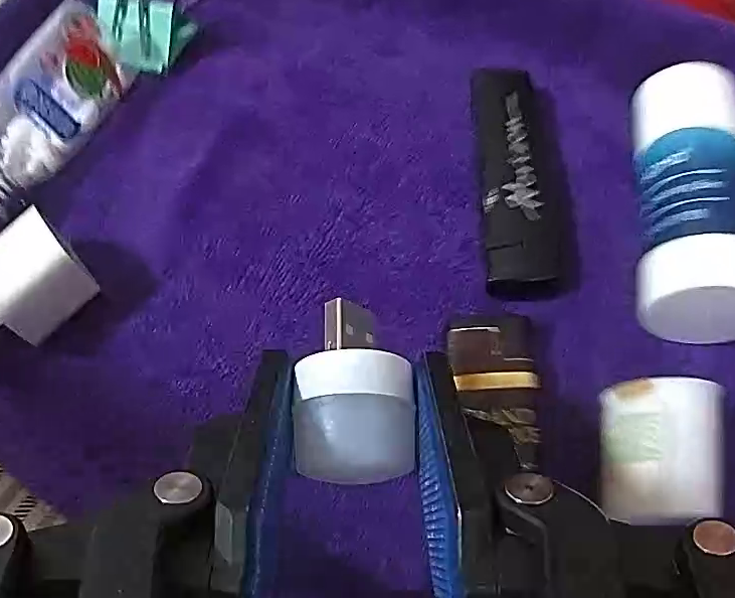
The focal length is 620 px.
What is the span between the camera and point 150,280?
18.1 centimetres

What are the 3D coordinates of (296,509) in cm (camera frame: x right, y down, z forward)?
(-1.8, 5.4, 15.0)

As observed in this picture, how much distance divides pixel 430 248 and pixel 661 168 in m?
0.069

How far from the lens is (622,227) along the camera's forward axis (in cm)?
17.4

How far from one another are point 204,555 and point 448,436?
43 mm

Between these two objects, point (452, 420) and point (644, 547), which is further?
point (452, 420)

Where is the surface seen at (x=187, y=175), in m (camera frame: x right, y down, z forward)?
(-0.060, -0.040, 0.196)

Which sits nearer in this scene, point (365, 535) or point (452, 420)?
point (452, 420)

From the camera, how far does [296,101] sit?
0.675 ft

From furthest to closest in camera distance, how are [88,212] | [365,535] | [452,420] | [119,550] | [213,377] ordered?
[88,212], [213,377], [365,535], [452,420], [119,550]

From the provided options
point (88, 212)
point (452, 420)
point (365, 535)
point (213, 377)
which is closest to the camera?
point (452, 420)

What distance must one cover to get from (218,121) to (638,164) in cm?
13.9

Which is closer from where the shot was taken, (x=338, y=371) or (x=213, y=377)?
(x=338, y=371)

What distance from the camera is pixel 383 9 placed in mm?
213

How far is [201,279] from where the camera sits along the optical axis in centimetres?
18.0

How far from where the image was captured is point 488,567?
0.075m

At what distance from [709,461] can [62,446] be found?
156 mm

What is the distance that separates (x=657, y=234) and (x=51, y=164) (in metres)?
0.192

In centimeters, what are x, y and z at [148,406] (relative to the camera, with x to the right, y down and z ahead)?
(-6.1, 3.1, 16.4)

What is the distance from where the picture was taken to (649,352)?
6.21 inches

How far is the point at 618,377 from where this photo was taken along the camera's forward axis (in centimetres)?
15.6

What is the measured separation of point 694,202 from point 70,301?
0.175 meters

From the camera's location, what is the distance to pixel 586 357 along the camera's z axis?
0.159 meters
